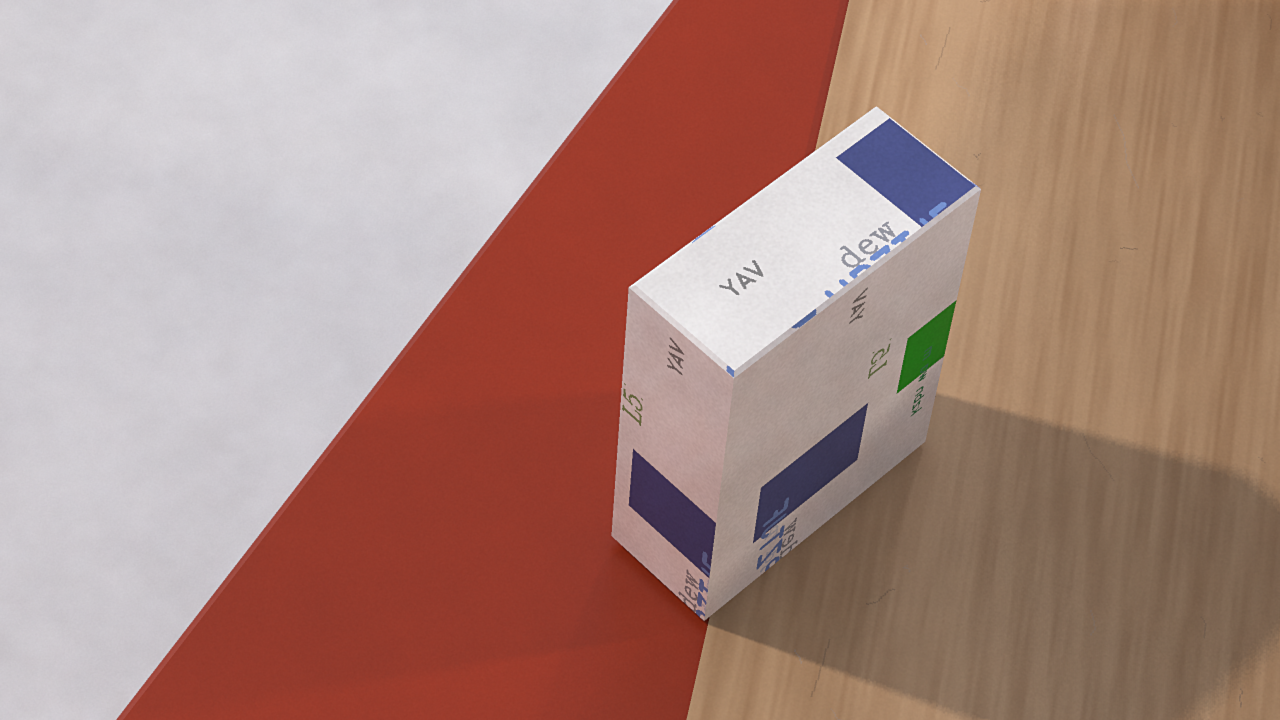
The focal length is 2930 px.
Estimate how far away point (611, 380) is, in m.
0.616
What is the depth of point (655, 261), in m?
0.635
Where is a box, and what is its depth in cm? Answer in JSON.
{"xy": [787, 359], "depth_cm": 52.5}
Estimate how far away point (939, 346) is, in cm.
57.8
